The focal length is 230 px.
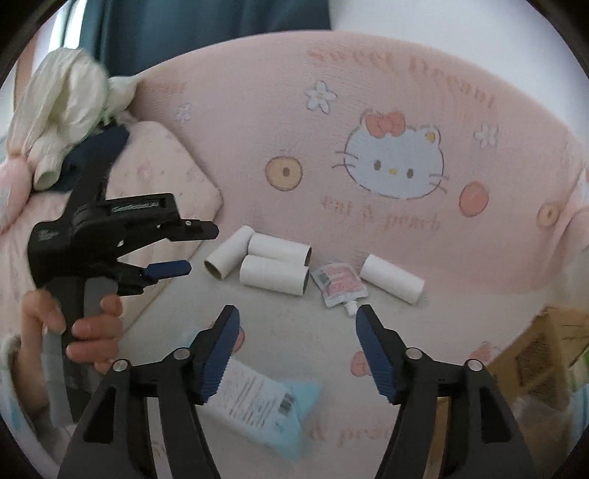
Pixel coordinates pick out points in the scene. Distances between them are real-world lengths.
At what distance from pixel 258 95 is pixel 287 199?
203 mm

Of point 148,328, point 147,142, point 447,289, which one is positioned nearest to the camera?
point 148,328

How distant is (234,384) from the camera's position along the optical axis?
0.678 feet

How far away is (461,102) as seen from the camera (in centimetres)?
22.5

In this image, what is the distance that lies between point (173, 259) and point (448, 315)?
49.9 centimetres

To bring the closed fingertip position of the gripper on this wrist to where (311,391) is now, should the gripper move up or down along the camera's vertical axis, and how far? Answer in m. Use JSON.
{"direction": "down", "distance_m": 0.140}

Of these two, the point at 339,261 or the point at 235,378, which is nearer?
the point at 235,378

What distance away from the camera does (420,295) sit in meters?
0.344

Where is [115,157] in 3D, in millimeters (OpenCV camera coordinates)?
(-378, -189, 328)

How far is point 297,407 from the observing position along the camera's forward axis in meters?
0.219

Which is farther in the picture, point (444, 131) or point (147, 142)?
point (147, 142)

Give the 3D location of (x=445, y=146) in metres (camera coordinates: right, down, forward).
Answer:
(0.234, -0.160, 0.273)

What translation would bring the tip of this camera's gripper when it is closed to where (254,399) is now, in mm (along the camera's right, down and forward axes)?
(-46, 124, 68)

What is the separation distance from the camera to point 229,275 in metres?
0.383

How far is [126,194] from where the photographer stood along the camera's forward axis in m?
0.336

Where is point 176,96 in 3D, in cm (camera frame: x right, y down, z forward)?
(-28.2, -35.5, 38.5)

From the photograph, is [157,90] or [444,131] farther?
[157,90]

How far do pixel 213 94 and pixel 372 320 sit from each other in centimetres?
48.0

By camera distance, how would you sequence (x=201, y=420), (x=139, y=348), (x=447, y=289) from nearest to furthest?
(x=201, y=420) < (x=139, y=348) < (x=447, y=289)

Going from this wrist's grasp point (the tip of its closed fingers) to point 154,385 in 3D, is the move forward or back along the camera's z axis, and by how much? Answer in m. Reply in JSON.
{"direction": "back", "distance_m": 0.074}

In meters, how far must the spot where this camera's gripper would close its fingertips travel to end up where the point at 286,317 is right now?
0.206

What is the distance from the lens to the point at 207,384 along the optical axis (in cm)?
6.6

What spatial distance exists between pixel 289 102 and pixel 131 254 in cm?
37.9

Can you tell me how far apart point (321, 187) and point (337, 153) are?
2.48 inches

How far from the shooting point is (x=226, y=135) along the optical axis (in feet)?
1.270

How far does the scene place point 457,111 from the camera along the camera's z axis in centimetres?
23.5

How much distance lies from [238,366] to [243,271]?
0.514 feet
